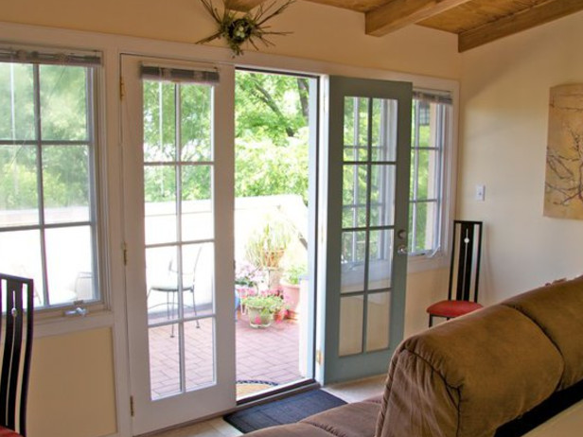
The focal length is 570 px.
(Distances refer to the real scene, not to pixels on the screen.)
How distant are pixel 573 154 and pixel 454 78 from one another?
109 centimetres

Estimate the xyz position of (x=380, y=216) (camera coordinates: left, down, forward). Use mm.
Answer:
(-617, -16, 3932)

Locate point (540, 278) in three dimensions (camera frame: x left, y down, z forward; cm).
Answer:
(-177, 43, 404)

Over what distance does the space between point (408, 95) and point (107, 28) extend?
204 centimetres

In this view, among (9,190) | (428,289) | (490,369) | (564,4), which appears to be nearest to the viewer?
(490,369)

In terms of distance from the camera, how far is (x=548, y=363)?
1.63 m

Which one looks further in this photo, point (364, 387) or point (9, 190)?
point (364, 387)

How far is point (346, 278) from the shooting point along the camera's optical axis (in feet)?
12.6

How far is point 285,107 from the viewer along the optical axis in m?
7.40

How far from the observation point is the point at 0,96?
8.37ft

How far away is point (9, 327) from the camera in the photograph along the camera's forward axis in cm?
238

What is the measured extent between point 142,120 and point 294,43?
110 cm

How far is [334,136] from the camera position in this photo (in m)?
3.63

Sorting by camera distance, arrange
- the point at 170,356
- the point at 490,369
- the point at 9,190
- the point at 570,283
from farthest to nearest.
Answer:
the point at 170,356, the point at 9,190, the point at 570,283, the point at 490,369

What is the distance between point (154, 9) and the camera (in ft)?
9.49

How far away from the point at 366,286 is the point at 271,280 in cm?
192

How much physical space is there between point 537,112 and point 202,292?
262cm

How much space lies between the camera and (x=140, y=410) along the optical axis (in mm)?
3068

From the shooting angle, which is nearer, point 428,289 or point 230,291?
point 230,291

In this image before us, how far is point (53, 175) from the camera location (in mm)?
2720

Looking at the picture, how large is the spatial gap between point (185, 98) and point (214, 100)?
0.17 m

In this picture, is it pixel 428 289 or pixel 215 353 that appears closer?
pixel 215 353

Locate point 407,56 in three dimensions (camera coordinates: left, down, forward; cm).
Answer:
(-83, -116, 406)
